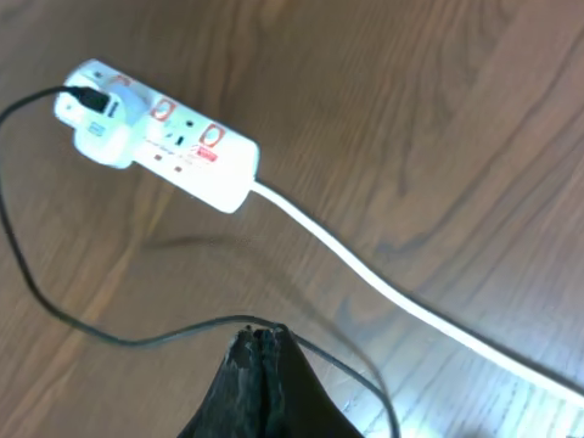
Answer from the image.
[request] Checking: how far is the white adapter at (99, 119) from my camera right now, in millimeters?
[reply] Roughly 315 mm.
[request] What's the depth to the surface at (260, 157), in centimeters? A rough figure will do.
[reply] Roughly 35 cm.
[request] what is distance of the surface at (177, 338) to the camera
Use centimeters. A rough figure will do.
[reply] Roughly 35 cm.
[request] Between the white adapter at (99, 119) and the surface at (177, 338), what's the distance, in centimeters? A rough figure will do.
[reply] Roughly 20 cm.
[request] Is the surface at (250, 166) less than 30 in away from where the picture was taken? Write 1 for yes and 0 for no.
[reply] 1
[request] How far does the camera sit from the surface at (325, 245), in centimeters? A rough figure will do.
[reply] Roughly 34 cm.
